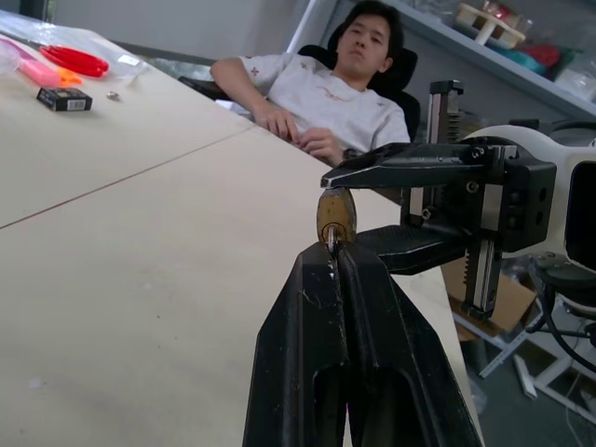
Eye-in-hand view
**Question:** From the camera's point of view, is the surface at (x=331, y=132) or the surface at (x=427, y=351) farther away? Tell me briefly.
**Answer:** The surface at (x=331, y=132).

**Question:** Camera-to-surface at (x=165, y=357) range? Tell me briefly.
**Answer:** Estimated at 21.4 centimeters.

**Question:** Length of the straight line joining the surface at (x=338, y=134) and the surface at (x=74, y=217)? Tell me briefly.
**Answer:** Roughly 79.9 centimeters in a straight line.

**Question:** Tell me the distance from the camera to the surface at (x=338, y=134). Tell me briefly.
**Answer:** Depth: 98.6 centimeters.

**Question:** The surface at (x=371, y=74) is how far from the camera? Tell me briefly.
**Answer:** 102.2 centimeters from the camera.

